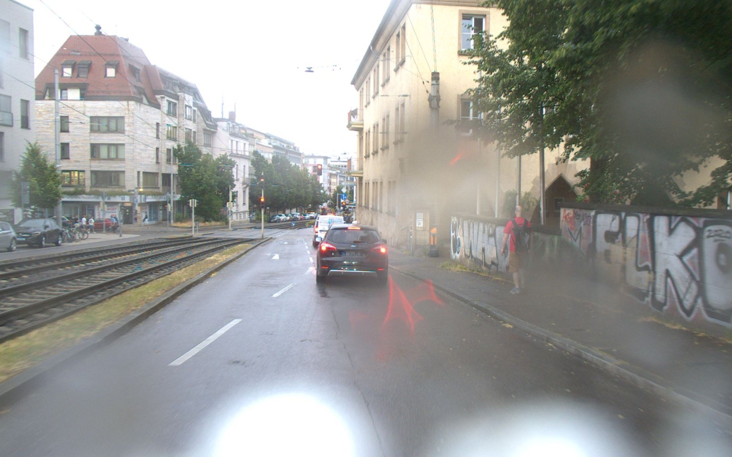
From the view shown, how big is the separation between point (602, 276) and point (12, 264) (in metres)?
19.4

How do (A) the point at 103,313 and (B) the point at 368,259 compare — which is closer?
(A) the point at 103,313

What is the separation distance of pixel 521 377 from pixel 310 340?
3.06 m

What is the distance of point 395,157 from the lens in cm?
3592

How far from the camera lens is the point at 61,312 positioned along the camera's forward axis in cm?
1139

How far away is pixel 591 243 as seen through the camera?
471 inches

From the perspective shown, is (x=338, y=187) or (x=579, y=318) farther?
(x=338, y=187)

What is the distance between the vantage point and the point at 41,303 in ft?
42.5

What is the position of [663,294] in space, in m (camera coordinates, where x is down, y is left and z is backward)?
(0.94, -4.46, -9.57)

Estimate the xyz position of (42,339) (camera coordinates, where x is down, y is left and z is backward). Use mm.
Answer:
(1294, 3964, -7962)

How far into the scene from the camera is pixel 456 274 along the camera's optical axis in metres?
20.0

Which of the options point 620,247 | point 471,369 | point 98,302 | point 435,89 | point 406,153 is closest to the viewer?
point 471,369

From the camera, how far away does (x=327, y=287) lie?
53.1ft

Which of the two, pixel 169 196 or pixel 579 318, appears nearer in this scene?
pixel 579 318

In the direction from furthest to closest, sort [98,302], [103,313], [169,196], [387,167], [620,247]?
[169,196] → [387,167] → [98,302] → [620,247] → [103,313]

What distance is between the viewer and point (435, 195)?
30.0 meters

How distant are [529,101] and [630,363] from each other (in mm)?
8433

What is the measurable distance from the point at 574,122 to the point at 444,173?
15583 mm

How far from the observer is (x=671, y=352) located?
7.66 m

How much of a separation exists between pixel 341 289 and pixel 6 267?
12671 mm

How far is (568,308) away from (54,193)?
4195 centimetres

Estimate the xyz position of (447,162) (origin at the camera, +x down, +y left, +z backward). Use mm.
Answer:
(-3025, -3958, -31031)

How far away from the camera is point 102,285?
16.8 meters
